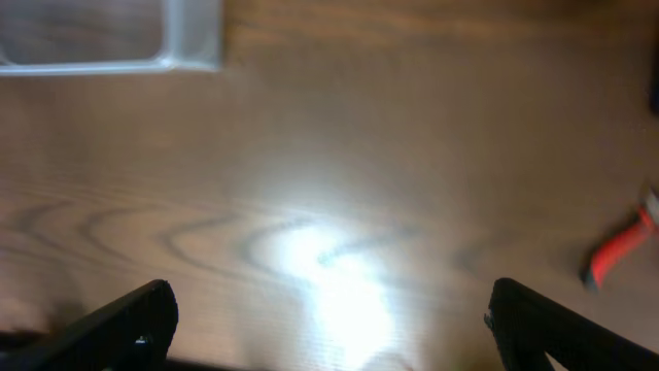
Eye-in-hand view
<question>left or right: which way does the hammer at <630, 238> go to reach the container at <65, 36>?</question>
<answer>left</answer>
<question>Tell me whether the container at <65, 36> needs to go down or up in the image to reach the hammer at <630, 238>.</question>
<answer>down</answer>
